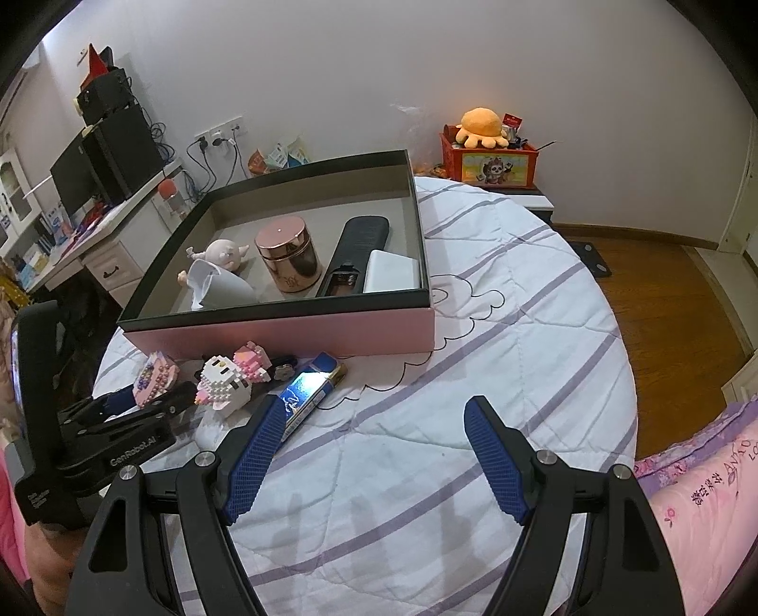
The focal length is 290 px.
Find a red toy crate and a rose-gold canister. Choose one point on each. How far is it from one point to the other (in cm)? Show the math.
Red toy crate: pixel (469, 165), depth ≈ 80.8 cm
Rose-gold canister: pixel (285, 247), depth ≈ 20.3 cm
Gap in the image plane ≈ 59.3 cm
Depth gap = 80.8 - 20.3 = 60.5 cm
Total distance = √(gap in the image plane² + depth gap²) = √(59.3² + 60.5²) = 84.7 cm
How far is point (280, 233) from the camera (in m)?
0.210
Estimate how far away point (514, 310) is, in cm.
19.5
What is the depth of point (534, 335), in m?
0.179
